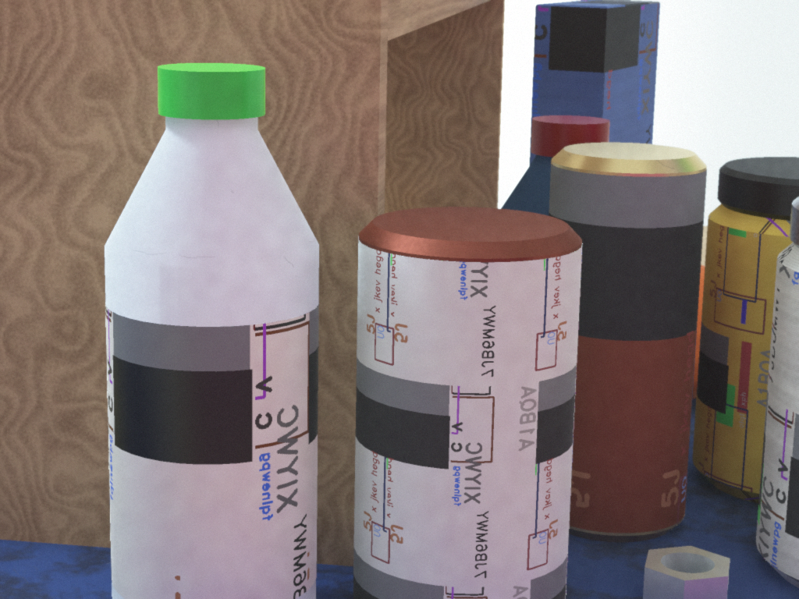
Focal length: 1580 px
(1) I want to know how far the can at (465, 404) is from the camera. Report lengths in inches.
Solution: about 17.5 in
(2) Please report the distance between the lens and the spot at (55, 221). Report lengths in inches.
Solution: about 20.2 in
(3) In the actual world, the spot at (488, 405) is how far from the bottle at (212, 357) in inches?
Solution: about 3.1 in
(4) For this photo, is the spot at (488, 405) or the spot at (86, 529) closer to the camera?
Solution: the spot at (488, 405)
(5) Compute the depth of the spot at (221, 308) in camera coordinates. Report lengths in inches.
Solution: about 16.9 in
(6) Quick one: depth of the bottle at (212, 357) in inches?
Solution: about 17.0 in
